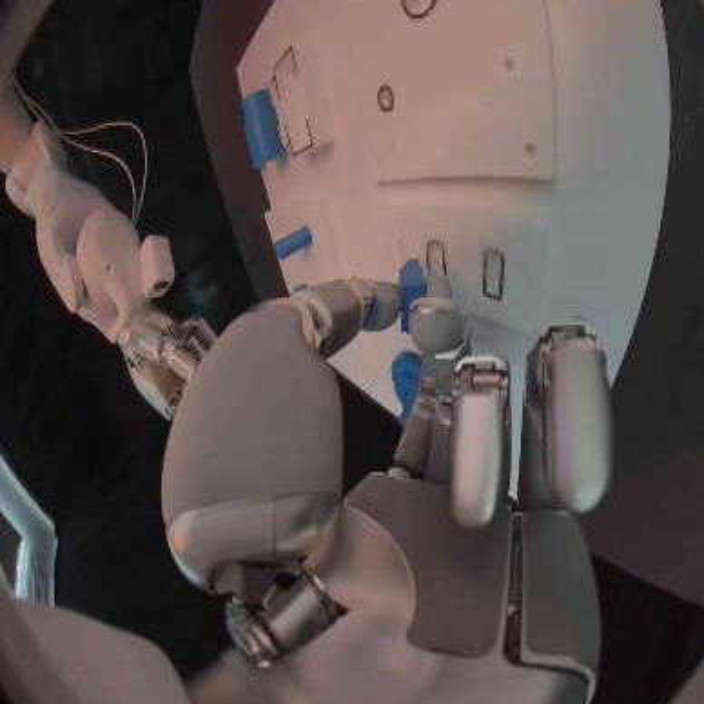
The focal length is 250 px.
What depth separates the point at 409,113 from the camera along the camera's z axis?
11.0 centimetres

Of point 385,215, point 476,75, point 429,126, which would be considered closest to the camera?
point 476,75

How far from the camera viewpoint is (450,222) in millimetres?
126

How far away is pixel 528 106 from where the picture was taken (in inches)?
2.70

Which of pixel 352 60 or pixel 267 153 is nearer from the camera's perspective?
pixel 352 60

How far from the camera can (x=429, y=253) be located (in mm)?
145

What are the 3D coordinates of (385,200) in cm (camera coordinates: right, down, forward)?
(2.1, -8.1, 15.3)

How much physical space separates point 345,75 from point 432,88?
0.224 ft

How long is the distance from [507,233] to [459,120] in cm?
5.2

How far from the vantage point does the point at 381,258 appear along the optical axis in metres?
0.178

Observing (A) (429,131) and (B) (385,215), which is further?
(B) (385,215)

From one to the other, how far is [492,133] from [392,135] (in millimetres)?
61

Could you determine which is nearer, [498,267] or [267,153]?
[498,267]

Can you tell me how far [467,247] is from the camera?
125 mm

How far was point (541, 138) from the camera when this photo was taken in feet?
0.235

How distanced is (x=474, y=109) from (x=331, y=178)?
122mm

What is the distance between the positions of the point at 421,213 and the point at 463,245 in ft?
0.101

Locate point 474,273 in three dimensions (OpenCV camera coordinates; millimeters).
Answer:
(70, -36, 129)

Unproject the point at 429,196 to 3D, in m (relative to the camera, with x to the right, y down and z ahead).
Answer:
(0.044, -0.073, 0.129)

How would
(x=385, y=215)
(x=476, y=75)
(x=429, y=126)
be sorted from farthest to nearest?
1. (x=385, y=215)
2. (x=429, y=126)
3. (x=476, y=75)

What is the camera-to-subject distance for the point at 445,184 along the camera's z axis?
118 mm

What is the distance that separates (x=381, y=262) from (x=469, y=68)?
0.393 ft

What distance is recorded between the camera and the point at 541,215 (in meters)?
0.088
